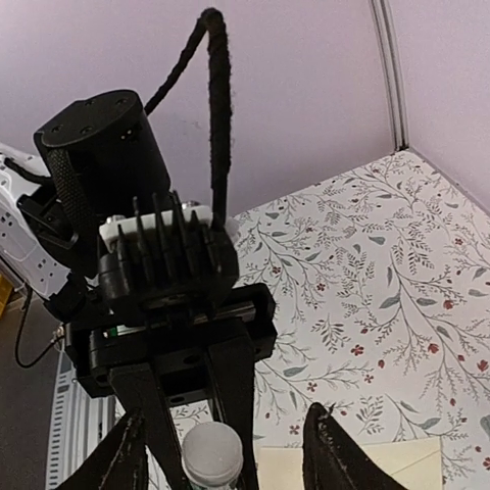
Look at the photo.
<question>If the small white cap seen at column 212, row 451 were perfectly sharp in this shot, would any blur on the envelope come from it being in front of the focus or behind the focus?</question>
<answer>Behind the focus.</answer>
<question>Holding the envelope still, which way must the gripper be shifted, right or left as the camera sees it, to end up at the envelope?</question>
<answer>Right.</answer>
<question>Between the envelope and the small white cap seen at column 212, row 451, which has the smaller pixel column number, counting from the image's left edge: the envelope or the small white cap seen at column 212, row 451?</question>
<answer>The small white cap.</answer>
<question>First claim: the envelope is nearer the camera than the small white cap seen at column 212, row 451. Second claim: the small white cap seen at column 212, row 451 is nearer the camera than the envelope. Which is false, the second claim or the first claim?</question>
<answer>The first claim.</answer>
